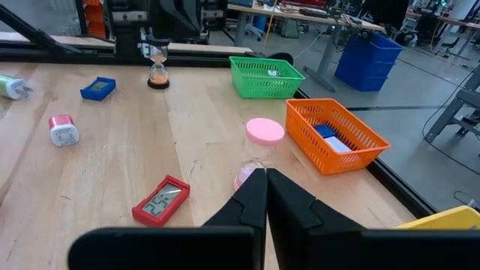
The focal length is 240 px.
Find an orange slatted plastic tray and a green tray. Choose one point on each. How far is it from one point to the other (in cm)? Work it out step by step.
Orange slatted plastic tray: pixel (310, 112), depth ≈ 46.8 cm
Green tray: pixel (257, 85), depth ≈ 51.2 cm
Difference in the image plane ≈ 11.7 cm
Depth difference = 51.2 - 46.8 = 4.4 cm
Total distance = sqrt(difference in the image plane^2 + depth difference^2) = sqrt(11.7^2 + 4.4^2) = 12.5 cm
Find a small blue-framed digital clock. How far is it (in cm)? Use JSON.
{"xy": [102, 86], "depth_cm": 44.5}
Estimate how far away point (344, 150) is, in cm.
40.5
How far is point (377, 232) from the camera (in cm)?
3.5
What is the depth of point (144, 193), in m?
0.294
